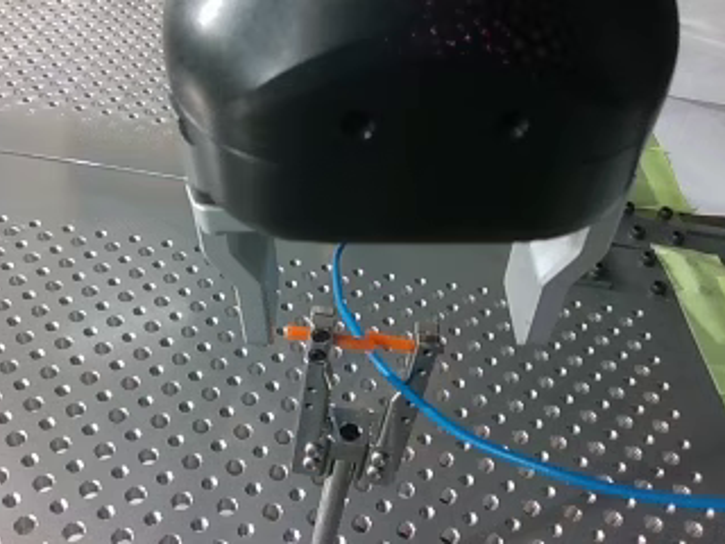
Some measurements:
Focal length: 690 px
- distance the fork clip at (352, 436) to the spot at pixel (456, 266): 26 cm
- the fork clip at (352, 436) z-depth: 20 cm
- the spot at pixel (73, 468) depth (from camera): 31 cm
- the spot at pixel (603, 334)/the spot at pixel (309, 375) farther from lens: The spot at pixel (603, 334)
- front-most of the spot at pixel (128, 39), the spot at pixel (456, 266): The spot at pixel (456, 266)
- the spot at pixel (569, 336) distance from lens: 42 cm
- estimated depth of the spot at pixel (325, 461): 20 cm
